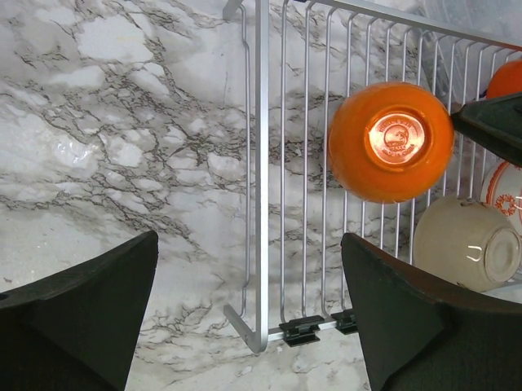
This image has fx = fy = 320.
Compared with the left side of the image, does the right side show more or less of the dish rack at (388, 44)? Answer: more
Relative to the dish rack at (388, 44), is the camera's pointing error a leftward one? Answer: yes
